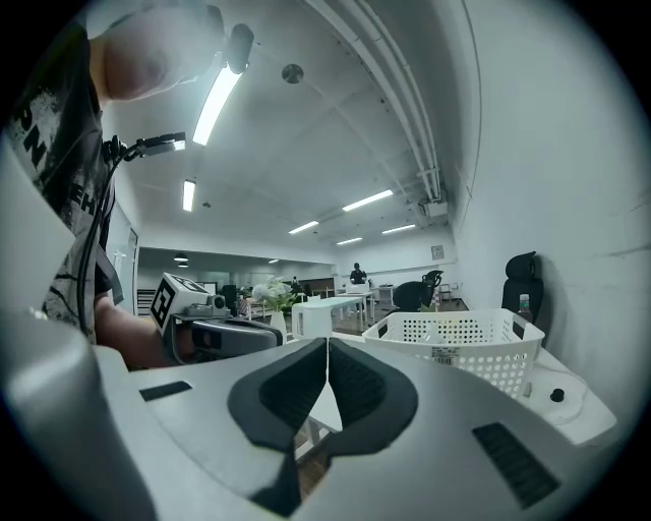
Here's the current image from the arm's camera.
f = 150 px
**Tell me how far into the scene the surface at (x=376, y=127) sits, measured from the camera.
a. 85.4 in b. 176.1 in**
a. 85.4 in

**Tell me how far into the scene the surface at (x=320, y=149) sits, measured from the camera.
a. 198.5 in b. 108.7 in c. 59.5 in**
b. 108.7 in

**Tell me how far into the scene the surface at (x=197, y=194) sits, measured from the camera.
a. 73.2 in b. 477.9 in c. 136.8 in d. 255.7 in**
c. 136.8 in

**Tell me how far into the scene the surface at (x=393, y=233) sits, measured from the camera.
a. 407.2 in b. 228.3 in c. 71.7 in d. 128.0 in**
b. 228.3 in

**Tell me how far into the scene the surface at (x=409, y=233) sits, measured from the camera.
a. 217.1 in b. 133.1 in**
a. 217.1 in

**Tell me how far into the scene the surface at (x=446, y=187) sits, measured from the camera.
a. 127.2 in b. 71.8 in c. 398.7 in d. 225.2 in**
a. 127.2 in

